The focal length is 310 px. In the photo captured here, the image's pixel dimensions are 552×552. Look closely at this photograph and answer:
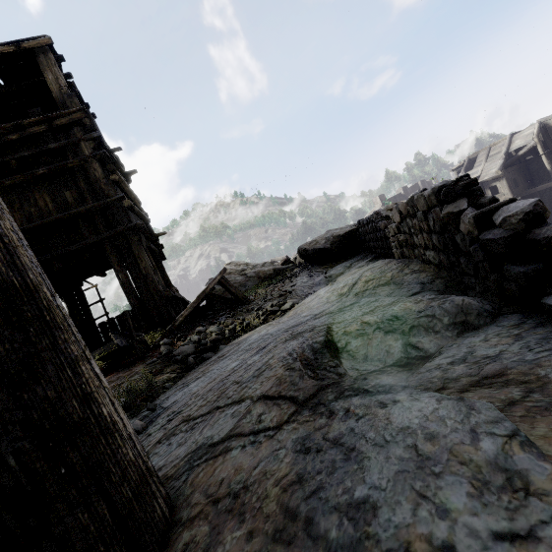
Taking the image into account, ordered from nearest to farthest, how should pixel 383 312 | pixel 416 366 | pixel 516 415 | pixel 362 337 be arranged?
pixel 516 415
pixel 416 366
pixel 362 337
pixel 383 312

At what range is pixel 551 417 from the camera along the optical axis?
86 centimetres

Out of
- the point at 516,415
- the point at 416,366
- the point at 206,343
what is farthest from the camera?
the point at 206,343

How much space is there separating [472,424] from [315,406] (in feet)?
1.95

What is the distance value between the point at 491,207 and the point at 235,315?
472cm

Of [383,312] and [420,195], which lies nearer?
[383,312]

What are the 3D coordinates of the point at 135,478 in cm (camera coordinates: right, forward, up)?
(-42, 97, -61)

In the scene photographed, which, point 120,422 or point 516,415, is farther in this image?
point 120,422

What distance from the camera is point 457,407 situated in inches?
40.5

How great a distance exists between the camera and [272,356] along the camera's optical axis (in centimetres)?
215

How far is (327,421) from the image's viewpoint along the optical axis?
1212 millimetres

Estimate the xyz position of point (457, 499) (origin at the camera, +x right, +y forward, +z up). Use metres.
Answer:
(0.39, 0.70, -0.48)

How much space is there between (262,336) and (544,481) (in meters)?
2.81

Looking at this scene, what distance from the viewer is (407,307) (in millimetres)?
2026

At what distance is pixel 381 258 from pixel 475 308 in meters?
3.88

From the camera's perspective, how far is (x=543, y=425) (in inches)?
33.3

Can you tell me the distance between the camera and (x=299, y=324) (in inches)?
120

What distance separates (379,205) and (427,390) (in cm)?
4655

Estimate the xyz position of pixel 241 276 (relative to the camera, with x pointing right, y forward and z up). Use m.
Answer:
(-1.19, 10.99, -0.03)

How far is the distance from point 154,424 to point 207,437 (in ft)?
3.06

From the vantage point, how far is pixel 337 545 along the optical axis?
710 mm

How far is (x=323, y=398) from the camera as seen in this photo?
1.39 meters

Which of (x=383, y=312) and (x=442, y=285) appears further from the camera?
(x=442, y=285)
